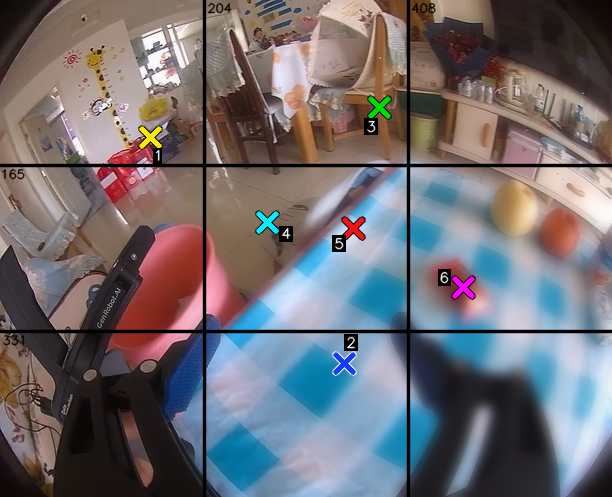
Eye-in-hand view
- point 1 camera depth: 2248 mm
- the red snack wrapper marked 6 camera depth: 201 mm
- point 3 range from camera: 1073 mm
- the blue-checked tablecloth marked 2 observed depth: 206 mm
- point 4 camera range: 1119 mm
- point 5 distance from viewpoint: 319 mm
